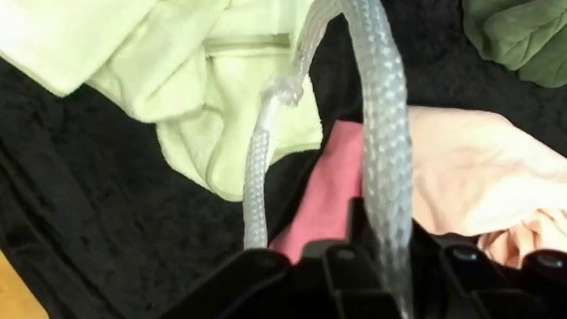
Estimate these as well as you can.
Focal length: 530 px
Question: Guess how far pixel (x=26, y=14) is from the lens. [centimeters] Use a full sentence.
Answer: The estimated depth of pixel (x=26, y=14) from the camera is 37.0 centimeters.

Question: Between pixel (x=26, y=14) and pixel (x=146, y=307), what's the distance? [centimeters] Use a full sentence.
Answer: In the real scene, pixel (x=26, y=14) and pixel (x=146, y=307) are separated by 26.0 centimeters, point to point.

Question: Estimate depth: pixel (x=110, y=225). [centimeters] Tell me briefly.
Answer: In camera coordinates, pixel (x=110, y=225) has a depth of 43.8 centimeters.

Question: Report the depth value at pixel (x=293, y=201). [centimeters] Use a full sentence.
Answer: As far as I can tell, pixel (x=293, y=201) is 47.2 centimeters from the camera.

